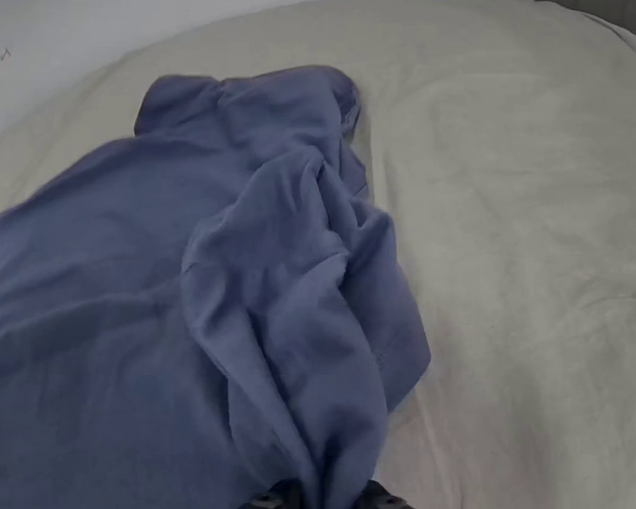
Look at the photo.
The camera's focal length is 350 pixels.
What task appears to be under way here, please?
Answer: Folding or handling a garment.
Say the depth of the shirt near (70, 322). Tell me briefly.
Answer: 17.5 centimeters or so.
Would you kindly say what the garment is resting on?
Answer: The garment is lying on a pale, wrinkled sheet-like fabric.
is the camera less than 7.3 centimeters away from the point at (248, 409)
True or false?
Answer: false
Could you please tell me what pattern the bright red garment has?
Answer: It's actually blue, and plain.
